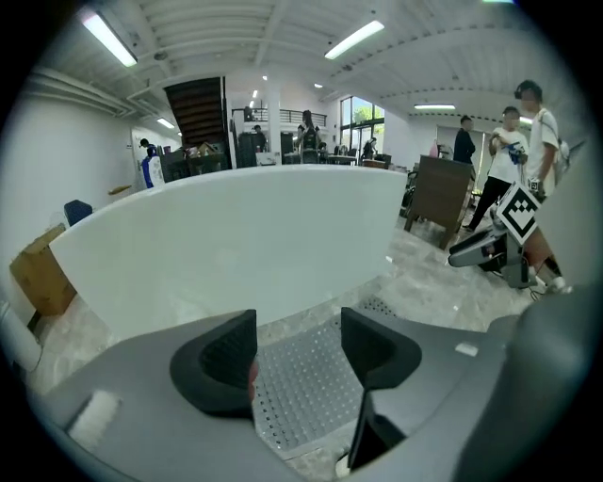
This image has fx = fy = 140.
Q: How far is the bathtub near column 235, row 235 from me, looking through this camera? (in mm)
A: 342
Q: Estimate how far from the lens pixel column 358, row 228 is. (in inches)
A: 20.2
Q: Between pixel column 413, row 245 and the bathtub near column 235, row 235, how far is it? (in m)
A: 1.382
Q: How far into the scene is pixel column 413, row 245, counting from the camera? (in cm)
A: 108.1
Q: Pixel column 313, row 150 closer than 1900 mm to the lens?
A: No.
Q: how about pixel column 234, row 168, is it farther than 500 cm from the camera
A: No.
